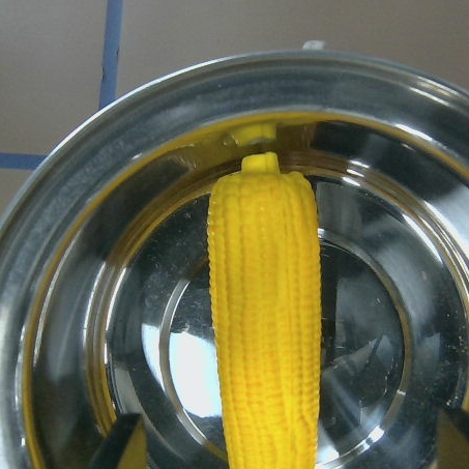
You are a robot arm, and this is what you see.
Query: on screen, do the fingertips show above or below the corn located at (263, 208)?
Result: below
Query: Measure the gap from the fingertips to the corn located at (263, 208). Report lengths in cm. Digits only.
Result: 8.6
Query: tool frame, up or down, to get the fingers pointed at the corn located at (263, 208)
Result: up
